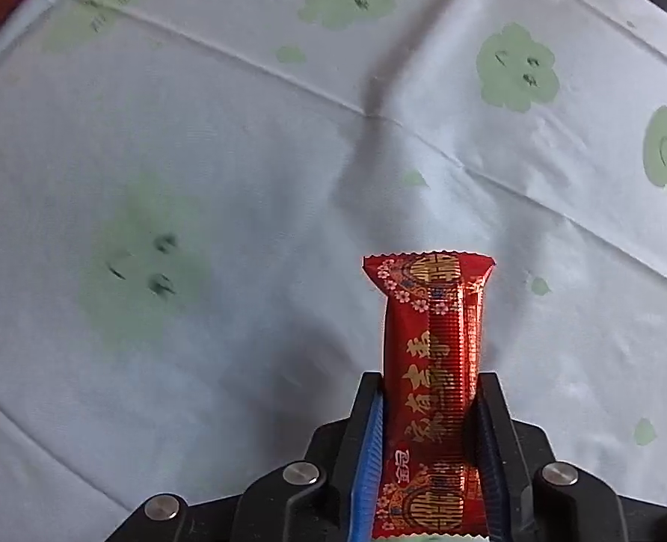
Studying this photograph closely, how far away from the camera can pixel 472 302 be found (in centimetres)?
11.2

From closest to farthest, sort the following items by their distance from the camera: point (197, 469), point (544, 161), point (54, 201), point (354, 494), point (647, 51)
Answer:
point (354, 494) → point (197, 469) → point (54, 201) → point (544, 161) → point (647, 51)

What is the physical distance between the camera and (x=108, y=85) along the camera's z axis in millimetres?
173

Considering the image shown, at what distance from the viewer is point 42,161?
159 mm

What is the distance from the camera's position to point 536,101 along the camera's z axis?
0.19m

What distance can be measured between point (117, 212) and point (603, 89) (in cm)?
24.1

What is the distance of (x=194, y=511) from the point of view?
0.253 feet

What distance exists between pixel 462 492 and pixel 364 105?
0.485ft

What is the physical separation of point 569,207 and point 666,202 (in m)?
0.06

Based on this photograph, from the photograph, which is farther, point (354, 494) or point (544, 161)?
point (544, 161)

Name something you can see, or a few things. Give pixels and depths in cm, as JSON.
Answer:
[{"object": "table", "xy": [588, 161], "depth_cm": 18.4}, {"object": "red snack packet", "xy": [431, 385], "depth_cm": 10.8}]

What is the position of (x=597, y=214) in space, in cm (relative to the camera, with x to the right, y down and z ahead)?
(11.3, -2.5, 17.4)

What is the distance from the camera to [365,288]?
15.5 centimetres

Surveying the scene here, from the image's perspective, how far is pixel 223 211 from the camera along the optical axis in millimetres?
159

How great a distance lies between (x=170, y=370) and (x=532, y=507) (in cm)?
11.3

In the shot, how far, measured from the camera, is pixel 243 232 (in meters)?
0.16

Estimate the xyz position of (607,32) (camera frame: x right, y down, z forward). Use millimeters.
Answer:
(163, -151, 220)

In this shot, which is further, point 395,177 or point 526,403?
point 395,177
